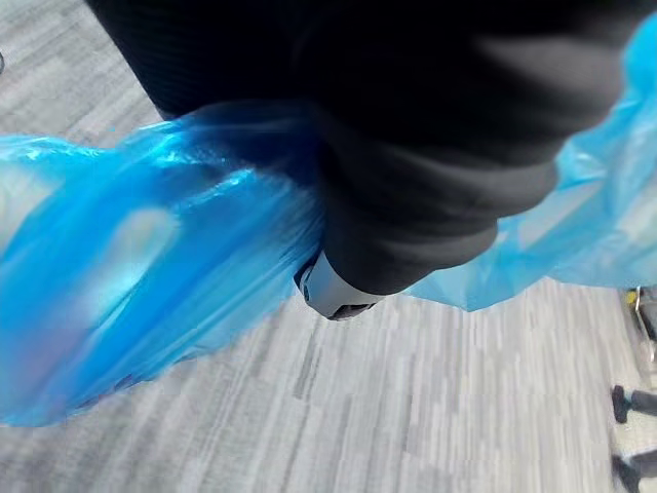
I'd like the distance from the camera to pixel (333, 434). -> About 70.7 centimetres.
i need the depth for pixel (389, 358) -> About 86.9 centimetres.
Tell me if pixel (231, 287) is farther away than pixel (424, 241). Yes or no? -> Yes.
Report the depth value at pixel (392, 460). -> About 79.3 centimetres.
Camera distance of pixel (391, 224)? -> About 6.9 centimetres.
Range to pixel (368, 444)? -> About 76.0 centimetres.
